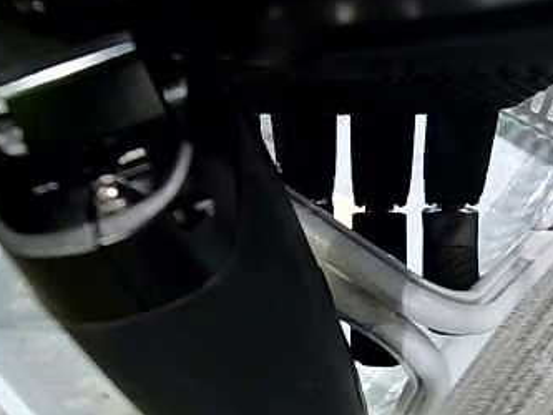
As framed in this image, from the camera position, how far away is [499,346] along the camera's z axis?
1.774 ft

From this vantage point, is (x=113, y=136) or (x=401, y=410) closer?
(x=113, y=136)

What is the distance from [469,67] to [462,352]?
79 millimetres

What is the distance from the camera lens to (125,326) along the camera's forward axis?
63 mm

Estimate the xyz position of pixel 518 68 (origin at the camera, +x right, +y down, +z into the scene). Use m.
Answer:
(0.031, -0.017, 0.062)

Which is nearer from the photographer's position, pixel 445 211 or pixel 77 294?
pixel 77 294

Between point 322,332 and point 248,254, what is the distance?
21mm

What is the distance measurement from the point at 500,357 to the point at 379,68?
567 millimetres

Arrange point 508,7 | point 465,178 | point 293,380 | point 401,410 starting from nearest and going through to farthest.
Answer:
point 508,7, point 293,380, point 465,178, point 401,410

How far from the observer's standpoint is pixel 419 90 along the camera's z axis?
0.081 meters

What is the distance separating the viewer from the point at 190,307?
6.3cm

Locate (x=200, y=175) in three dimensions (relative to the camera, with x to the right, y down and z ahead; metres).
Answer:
(-0.009, -0.004, 0.061)

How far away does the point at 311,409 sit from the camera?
78mm

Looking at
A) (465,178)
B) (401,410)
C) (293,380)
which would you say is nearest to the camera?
(293,380)

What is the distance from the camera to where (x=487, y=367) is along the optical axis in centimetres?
53.6

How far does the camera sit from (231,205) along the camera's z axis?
0.205ft

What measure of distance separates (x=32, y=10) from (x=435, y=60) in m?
0.043

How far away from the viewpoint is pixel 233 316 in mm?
65

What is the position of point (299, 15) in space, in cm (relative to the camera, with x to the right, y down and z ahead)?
(0.3, -2.0, 5.6)

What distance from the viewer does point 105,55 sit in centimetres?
5.9

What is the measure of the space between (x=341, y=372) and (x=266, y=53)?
51mm
